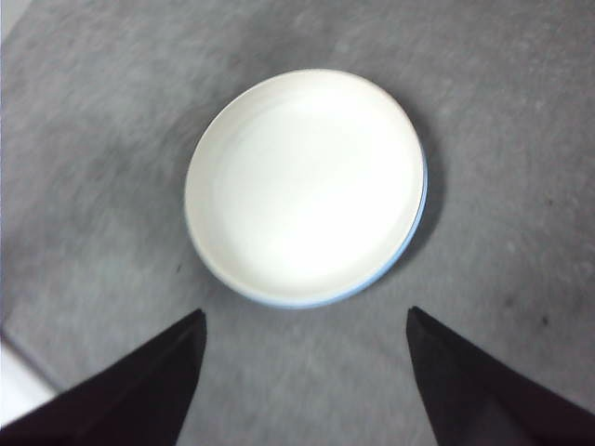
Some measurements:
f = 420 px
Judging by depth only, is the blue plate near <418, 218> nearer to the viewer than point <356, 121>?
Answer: yes
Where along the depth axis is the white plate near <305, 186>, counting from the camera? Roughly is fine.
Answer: 366mm
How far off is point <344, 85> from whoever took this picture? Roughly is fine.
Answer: 362mm
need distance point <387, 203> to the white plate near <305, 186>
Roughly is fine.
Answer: 75mm
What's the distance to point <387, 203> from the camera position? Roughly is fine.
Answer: 333mm
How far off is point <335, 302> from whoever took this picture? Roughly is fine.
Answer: 333mm
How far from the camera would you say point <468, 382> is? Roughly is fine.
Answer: 84mm
